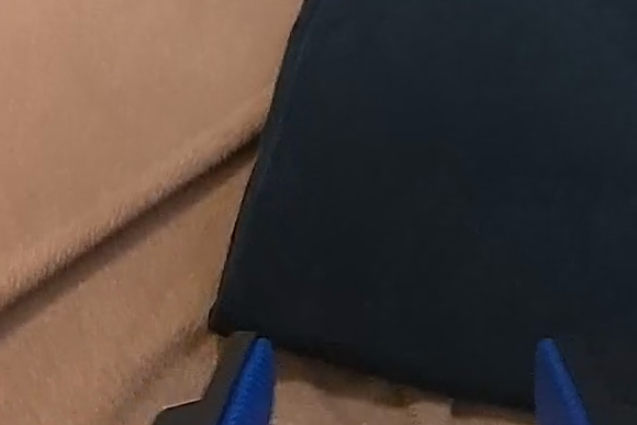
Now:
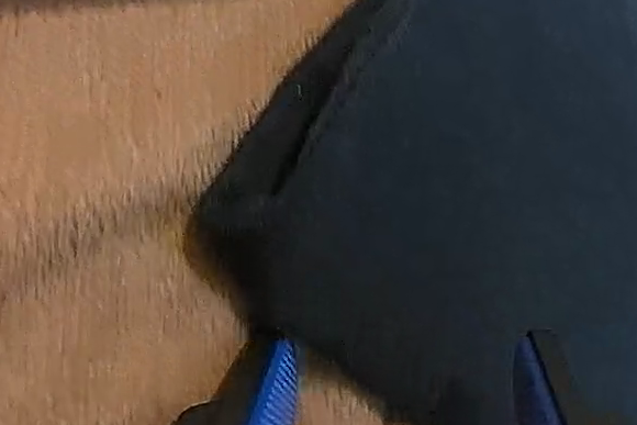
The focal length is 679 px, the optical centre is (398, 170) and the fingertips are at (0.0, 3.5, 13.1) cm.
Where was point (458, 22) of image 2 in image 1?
[330, 138]
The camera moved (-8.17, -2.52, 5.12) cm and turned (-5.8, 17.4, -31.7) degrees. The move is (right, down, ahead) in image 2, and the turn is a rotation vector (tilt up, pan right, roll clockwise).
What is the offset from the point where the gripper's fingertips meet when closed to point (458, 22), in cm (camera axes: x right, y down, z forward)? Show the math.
In image 1: (330, 138)
Lens distortion: small
With the camera's turn undone = (330, 138) rotated by (5.8, -17.4, 31.7) degrees = (167, -26)
Shift in x = 167 - 458 = -291 px
Pixels from centre = 167 - 398 = -231 px
Depth = (focal length * move right - pixels from centre * move ahead) / shift = (679 * (-8.17) - (-231) * 5.12) / (-291) = (-5547.43 - (-1182.72)) / (-291) = -4364.71 / (-291) = 15.0 cm
Right of the camera = (x - centre x) * depth / focal length = (458 - 398) * 15.0 / 679 = 1.3 cm
Down from the camera = (y - centre y) * depth / focal length = (22 - 170) * 15.0 / 679 = -3.3 cm
Offset = (right, down, depth) - fingertips = (1.3, -3.3, 15.0) - (0.0, 3.5, 13.1) = (1.3, -6.8, 1.9) cm
If I closed now, would that point be between the fingertips? no
